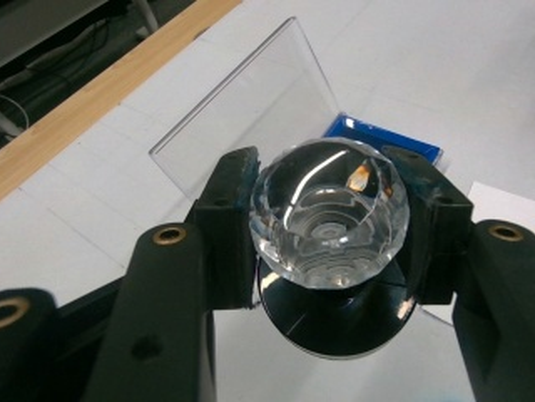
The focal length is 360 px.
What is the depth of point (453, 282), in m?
0.088
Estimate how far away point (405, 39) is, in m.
0.361
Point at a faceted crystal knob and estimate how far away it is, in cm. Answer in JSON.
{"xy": [328, 213], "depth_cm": 9.5}
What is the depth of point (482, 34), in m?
0.350
